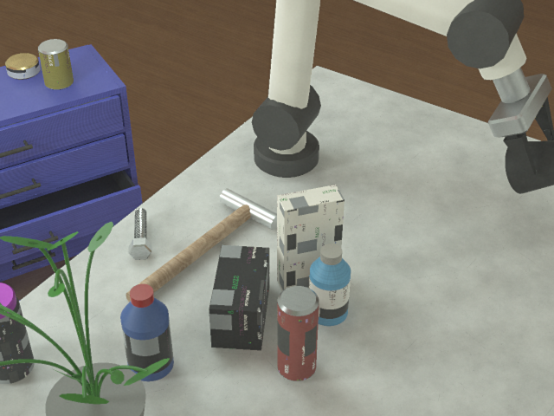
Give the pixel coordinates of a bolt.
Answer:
(140, 237)

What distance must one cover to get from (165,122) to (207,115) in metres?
0.157

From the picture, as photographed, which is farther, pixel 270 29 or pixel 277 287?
pixel 270 29

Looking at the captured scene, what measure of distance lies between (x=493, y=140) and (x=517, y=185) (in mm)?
277

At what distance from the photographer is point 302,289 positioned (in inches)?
44.69

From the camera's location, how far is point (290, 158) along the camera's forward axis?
152.5cm

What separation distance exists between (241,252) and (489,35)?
0.461 metres

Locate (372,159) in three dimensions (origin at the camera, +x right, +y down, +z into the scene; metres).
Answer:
(0.171, -0.088, 1.583)

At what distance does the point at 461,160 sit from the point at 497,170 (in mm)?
64

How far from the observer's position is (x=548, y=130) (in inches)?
54.12

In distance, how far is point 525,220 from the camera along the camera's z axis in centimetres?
145.0

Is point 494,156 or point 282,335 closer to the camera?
point 282,335

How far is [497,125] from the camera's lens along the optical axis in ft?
4.221

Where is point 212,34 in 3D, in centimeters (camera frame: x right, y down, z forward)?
(-27.5, -74.1, 377.5)

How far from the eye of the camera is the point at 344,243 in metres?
1.407

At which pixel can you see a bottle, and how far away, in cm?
(331, 285), 121.6 cm

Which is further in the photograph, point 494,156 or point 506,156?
point 494,156

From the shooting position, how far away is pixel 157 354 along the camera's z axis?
116.1 cm

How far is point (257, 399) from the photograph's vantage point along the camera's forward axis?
1.166 meters
